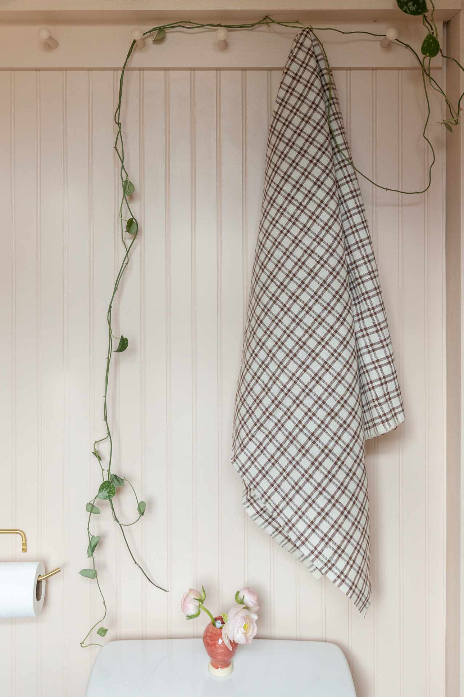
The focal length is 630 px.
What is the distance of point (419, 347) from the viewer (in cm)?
114

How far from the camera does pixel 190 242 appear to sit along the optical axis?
114 centimetres

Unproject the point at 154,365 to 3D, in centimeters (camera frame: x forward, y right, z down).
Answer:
(116, -14, 3)

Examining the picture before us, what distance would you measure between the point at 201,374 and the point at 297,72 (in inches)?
21.6

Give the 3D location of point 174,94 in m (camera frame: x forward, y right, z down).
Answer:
(1.13, -0.10, -0.46)

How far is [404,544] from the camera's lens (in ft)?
3.79

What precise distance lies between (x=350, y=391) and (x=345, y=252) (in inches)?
9.3

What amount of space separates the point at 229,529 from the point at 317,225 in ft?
1.86

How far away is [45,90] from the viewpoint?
1.14 meters

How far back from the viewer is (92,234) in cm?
115

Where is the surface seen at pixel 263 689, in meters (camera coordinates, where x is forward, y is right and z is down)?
(1.03, 0.05, 0.54)

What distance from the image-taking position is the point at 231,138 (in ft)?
3.71

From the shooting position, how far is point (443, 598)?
1.16 m

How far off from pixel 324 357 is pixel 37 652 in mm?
752

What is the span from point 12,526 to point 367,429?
665 mm

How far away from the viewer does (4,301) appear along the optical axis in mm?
1162

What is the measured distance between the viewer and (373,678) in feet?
3.80

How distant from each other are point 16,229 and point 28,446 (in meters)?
0.40
